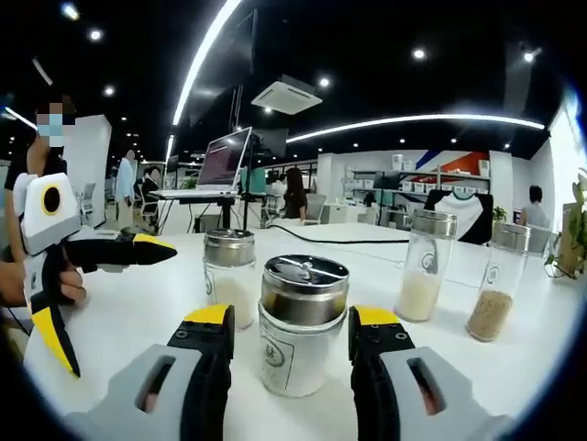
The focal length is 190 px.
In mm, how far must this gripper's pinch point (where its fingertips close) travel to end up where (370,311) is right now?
48

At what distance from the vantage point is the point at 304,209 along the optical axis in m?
2.362

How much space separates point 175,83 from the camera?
2388 mm

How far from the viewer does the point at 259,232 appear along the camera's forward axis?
0.612 m

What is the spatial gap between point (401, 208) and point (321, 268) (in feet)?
17.177

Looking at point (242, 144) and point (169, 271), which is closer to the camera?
point (169, 271)

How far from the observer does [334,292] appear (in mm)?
78

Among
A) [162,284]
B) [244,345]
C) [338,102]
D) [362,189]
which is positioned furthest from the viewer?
[362,189]

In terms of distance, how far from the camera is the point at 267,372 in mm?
87

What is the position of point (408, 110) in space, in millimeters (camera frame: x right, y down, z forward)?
(2450, -2294, 3032)

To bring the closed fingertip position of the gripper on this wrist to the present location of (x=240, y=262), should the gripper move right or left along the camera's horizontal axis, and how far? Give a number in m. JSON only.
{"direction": "left", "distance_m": 0.051}

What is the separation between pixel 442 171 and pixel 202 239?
5.371 m

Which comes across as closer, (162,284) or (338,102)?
(162,284)

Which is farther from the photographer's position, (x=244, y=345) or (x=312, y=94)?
(x=312, y=94)

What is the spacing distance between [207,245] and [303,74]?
134.16 inches

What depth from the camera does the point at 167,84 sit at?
7.667ft

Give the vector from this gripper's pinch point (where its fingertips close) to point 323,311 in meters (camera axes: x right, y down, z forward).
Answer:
(0.002, -0.016, -0.051)

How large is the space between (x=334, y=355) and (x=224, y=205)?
749 millimetres

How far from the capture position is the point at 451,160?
11.508 feet

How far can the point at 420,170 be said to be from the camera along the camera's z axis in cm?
420.4

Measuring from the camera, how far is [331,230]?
75.7 centimetres

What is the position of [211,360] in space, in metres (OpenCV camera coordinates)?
(-0.028, 0.050, 0.051)

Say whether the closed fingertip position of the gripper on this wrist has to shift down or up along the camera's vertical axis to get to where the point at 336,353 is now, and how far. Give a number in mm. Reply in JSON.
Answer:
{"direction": "down", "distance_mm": 57}

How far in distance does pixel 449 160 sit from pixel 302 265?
5.539 m

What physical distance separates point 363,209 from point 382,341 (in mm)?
3793

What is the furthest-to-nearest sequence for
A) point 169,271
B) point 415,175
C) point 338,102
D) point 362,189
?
1. point 362,189
2. point 415,175
3. point 338,102
4. point 169,271

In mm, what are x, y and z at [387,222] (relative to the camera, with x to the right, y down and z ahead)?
(2497, 65, 4617)
